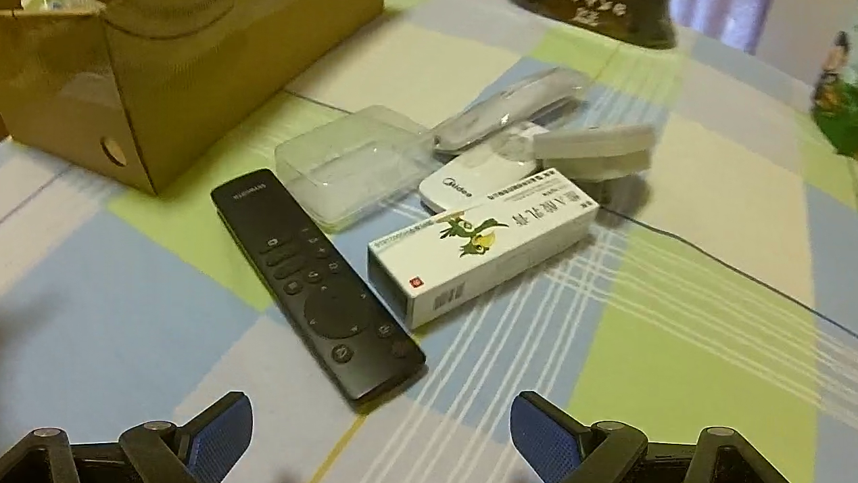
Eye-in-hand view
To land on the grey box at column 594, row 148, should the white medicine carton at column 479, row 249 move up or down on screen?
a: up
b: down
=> a
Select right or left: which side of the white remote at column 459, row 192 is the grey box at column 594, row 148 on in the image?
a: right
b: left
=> a
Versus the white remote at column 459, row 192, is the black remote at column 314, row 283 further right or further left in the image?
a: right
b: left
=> b
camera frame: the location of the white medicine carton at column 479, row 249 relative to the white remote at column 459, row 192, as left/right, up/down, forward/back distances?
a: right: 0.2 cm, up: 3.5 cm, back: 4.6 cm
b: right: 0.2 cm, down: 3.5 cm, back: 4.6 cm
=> b
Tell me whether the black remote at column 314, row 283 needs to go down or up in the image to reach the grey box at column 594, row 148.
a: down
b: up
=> b
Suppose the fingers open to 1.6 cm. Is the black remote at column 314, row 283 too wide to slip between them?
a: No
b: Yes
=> b
